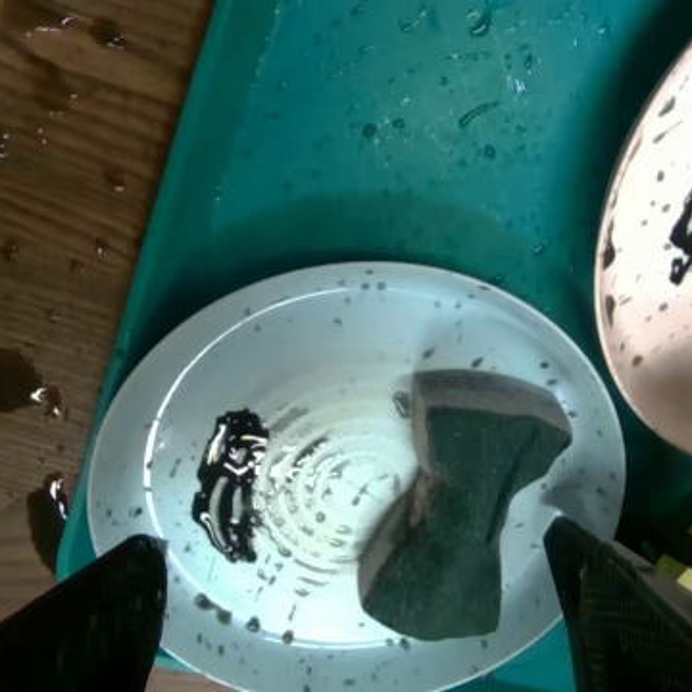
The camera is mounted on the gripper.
Prompt: how far sideways is the white plate @ (x=306, y=348) from the tool tip
Roughly is fine. Don't use digits.
Response: two centimetres to the left

Prompt: What offset, measured in the gripper's frame, separates the fingertips from the turquoise tray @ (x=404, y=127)? Roughly is fine. Don't use digits.
Response: one centimetre to the right; five centimetres up; thirteen centimetres forward

Prompt: Would a 30 centimetres advance of the TCP along its approach vector fall short of the white plate @ (x=306, y=348)?
Response: no

